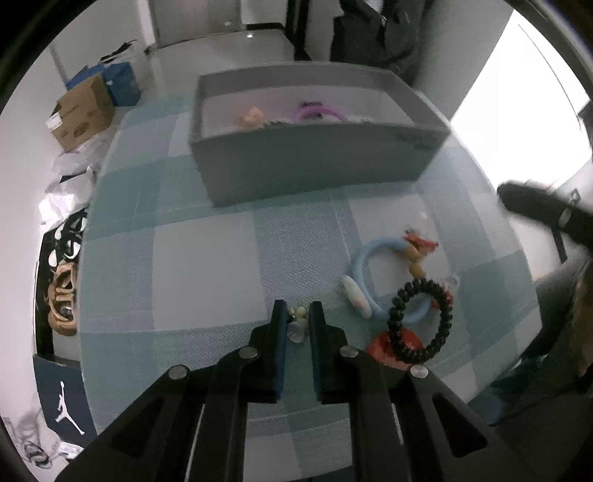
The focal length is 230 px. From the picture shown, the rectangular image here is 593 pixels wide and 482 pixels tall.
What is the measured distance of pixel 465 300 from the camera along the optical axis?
0.466 feet

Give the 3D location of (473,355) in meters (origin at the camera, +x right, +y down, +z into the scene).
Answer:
(0.139, 0.080, 0.125)

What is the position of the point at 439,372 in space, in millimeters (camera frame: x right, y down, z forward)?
(100, 83, 121)

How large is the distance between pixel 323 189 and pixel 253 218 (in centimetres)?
5.7

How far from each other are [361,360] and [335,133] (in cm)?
11.4

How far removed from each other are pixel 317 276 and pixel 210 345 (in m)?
0.077

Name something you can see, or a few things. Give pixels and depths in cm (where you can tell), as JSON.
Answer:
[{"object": "small cream charm", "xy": [297, 323], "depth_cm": 12.3}, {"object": "checked tablecloth", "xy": [207, 260], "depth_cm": 13.8}, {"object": "black beaded bracelet", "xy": [420, 322]}]

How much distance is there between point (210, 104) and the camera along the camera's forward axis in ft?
0.506

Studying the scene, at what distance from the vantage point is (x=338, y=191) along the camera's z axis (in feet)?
0.547

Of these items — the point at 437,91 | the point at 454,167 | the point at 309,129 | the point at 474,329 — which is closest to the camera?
the point at 309,129

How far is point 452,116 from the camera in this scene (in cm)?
31.9

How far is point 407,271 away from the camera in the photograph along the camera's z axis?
0.485 feet

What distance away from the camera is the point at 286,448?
0.323 ft

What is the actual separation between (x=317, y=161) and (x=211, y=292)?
0.104 m

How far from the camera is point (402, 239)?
14.7cm

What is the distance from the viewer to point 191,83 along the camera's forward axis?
89.2cm

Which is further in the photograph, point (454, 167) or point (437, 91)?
point (437, 91)

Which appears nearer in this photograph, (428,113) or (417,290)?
(417,290)
